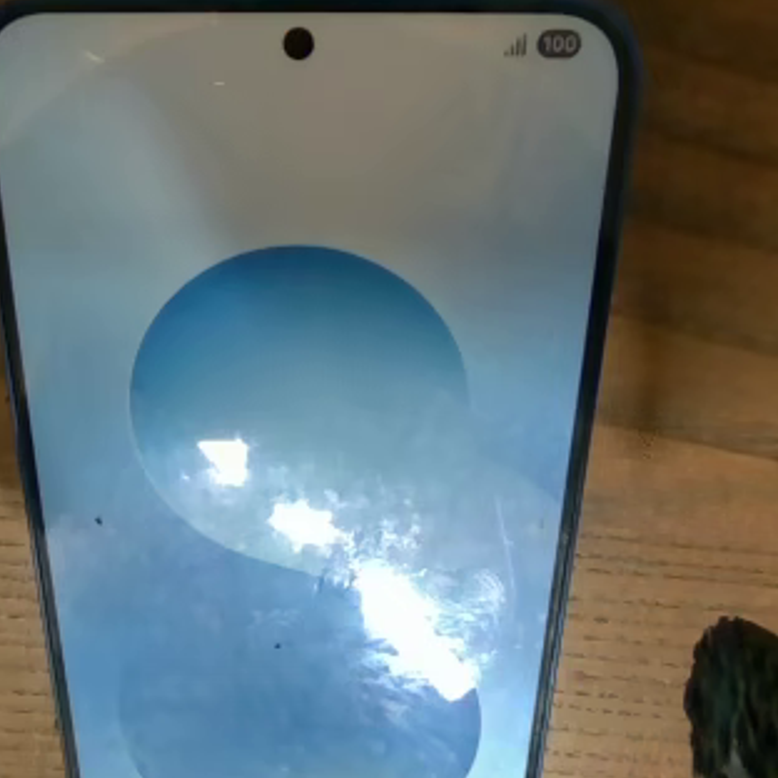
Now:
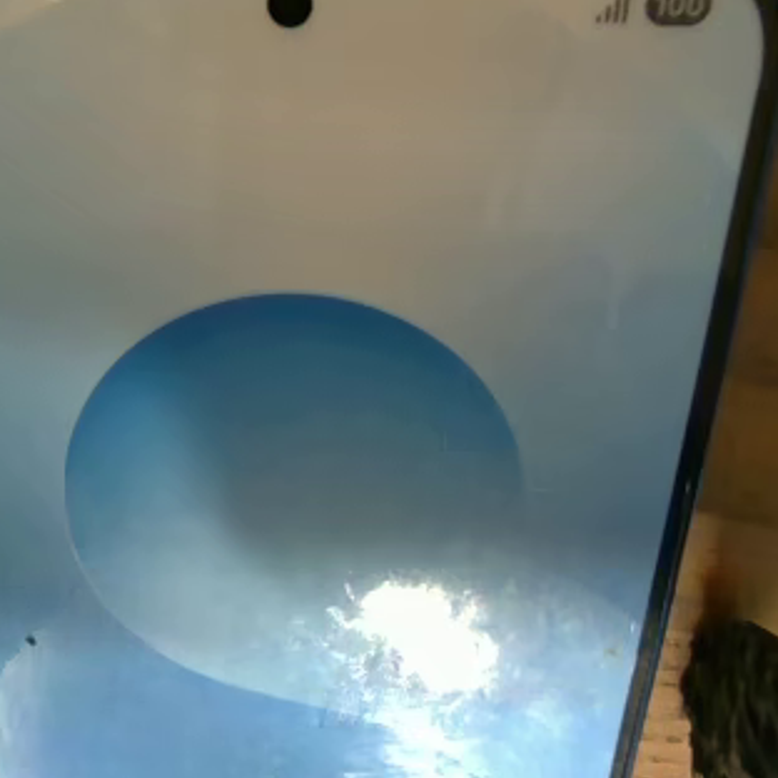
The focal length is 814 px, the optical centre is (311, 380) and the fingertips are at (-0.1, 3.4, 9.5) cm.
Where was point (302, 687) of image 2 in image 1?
[305, 558]
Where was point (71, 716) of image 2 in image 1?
[123, 585]
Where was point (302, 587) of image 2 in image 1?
[304, 477]
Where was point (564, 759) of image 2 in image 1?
[510, 618]
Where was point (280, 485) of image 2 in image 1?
[289, 394]
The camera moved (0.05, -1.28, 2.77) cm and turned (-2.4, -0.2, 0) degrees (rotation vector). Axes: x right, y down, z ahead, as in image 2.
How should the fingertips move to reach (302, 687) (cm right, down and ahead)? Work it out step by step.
In image 1: (305, 558)
Lens distortion: small
Corrected for the turn = (305, 558) rotated by (2.4, 0.2, 0) degrees = (308, 523)
Disparity in y = 523 − 687 = -164 px
Pixels from centre = 523 − 380 = 143 px
Depth = (focal length × move down − pixels from centre × move ahead) / disparity = (814 × (-1.28) − 143 × 2.77) / (-164) = (-1041.92 − 396.11) / (-164) = -1438.03 / (-164) = 8.8 cm
Right of the camera = (x − centre x) × depth / focal length = (302 − 311) × 8.8 / 814 = -0.1 cm
Down from the camera = (y − centre y) × depth / focal length = (687 − 380) × 8.8 / 814 = 3.3 cm
Offset = (right, down, depth) − fingertips = (-0.1, 3.3, 8.8) − (-0.1, 3.4, 9.5) = (0.0, -0.1, -0.7) cm
Between the fingers? yes
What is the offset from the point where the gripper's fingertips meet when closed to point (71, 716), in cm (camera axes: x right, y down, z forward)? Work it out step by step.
In image 1: (123, 585)
Lens distortion: small
Corrected for the turn = (123, 585) rotated by (2.4, 0.2, 0) degrees = (128, 549)
Disparity in y = 549 − 716 = -167 px
Pixels from centre = 549 − 380 = 169 px
Depth = (focal length × move down − pixels from centre × move ahead) / disparity = (814 × (-1.28) − 169 × 2.77) / (-167) = (-1041.92 − 468.13) / (-167) = -1510.05 / (-167) = 9.0 cm
Right of the camera = (x − centre x) × depth / focal length = (71 − 311) × 9.0 / 814 = -2.7 cm
Down from the camera = (y − centre y) × depth / focal length = (716 − 380) × 9.0 / 814 = 3.7 cm
Offset = (right, down, depth) − fingertips = (-2.7, 3.7, 9.0) − (-0.1, 3.4, 9.5) = (-2.6, 0.3, -0.5) cm
Between the fingers? maybe
